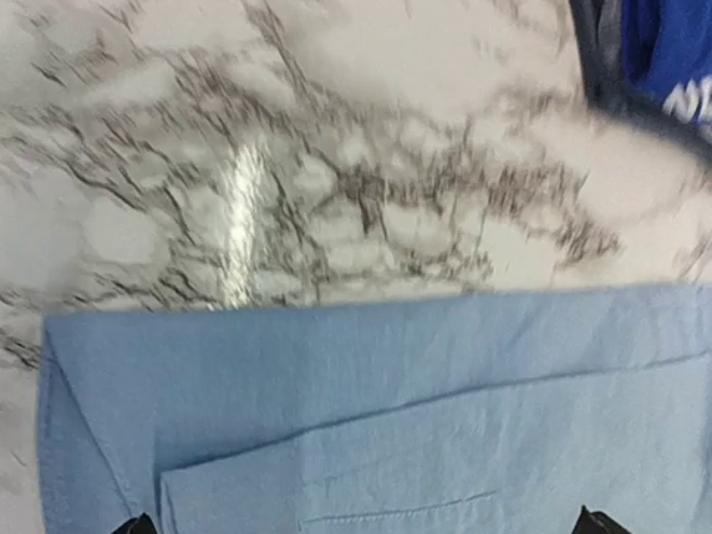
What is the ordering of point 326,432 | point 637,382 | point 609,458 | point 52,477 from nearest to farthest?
point 52,477
point 326,432
point 609,458
point 637,382

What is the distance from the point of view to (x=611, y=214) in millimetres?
302

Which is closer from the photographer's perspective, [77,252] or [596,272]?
[77,252]

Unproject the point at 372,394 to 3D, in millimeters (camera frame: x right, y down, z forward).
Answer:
(7, 58, 220)

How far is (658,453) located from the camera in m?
0.303

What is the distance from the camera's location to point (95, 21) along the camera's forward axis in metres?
0.182

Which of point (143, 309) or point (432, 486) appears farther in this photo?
point (432, 486)

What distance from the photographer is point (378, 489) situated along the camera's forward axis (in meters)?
0.217

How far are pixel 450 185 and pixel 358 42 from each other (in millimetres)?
87

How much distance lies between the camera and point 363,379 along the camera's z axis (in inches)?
8.61

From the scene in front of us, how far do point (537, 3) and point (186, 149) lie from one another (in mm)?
257

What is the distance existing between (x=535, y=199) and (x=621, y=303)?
10.0 cm

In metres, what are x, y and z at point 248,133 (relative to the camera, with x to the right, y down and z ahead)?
(-0.046, -0.058, 0.207)

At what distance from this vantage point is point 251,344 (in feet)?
0.655

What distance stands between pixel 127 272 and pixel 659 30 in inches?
12.87

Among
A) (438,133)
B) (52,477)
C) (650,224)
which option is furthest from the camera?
(650,224)

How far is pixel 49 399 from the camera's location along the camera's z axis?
16.4cm

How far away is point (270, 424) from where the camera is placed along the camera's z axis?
7.89 inches

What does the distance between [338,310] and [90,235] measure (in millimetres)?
109

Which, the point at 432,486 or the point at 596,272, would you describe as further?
the point at 596,272

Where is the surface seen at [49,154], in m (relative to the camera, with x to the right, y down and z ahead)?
(-0.123, -0.047, 0.172)

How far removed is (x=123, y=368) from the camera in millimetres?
177

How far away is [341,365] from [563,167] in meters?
0.186
